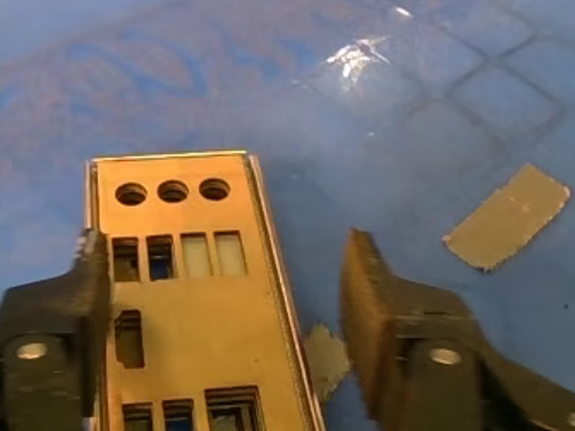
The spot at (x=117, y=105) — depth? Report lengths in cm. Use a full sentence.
The spot at (x=117, y=105) sits 22.7 cm from the camera.
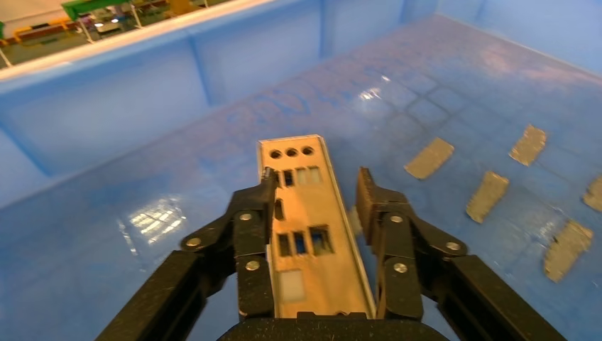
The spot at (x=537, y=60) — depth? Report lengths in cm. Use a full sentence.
The spot at (x=537, y=60) sits 28.7 cm from the camera.
